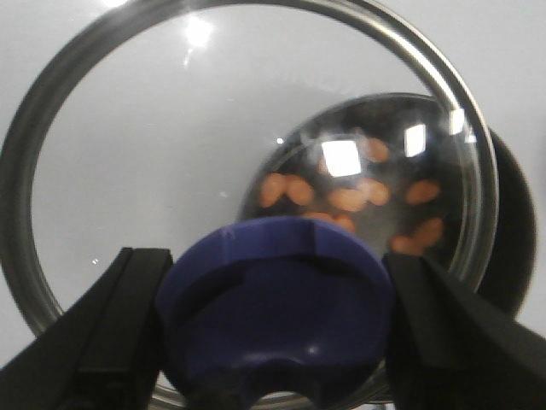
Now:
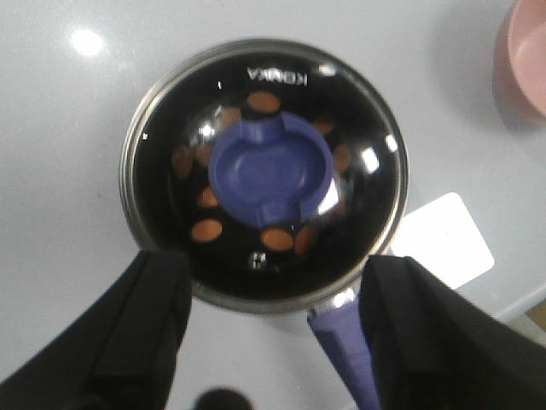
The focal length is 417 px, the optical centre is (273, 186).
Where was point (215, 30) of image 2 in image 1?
[338, 63]
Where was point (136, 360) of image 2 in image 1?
on the gripper
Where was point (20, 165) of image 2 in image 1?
[94, 151]
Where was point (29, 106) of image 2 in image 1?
[120, 90]
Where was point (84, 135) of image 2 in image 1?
[173, 137]
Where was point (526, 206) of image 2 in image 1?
out of view
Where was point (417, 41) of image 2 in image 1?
[534, 131]
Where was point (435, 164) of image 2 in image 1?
hidden
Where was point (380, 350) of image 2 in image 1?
on the gripper
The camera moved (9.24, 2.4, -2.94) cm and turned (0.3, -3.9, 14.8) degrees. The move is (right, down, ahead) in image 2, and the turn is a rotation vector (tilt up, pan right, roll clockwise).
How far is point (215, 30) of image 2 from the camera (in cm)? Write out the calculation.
Match in image 1: (338, 63)
Lens distortion: small
Corrected for the turn = (338, 63) rotated by (-0.3, 3.9, -14.8) degrees = (333, 48)
Disparity in x = 333 - 215 = 118 px
Pixels from centre = 333 - 273 = 60 px
Depth = (focal length * move right - pixels from centre * move ahead) / disparity = (417 * 9.24 - 60 * (-2.94)) / 118 = (3853.08 - (-176.4)) / 118 = 4029.48 / 118 = 34.1 cm
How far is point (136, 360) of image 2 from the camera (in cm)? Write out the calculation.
Match in image 1: it moves with the camera, so can't triangulate
Depth ~ 7.6 cm
